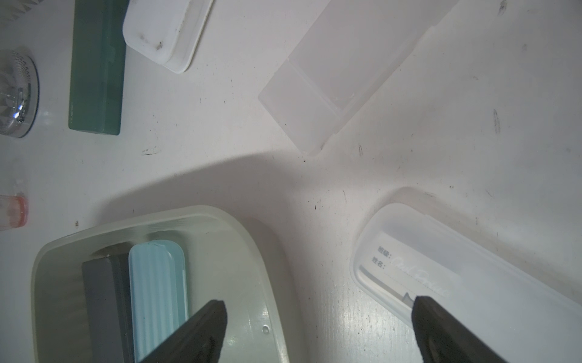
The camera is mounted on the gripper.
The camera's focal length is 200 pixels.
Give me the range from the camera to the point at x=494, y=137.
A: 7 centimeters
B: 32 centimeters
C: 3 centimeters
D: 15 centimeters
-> D
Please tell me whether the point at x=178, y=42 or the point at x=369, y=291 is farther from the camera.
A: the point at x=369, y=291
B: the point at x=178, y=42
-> B
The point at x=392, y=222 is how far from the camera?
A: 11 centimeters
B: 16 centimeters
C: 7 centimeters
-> B
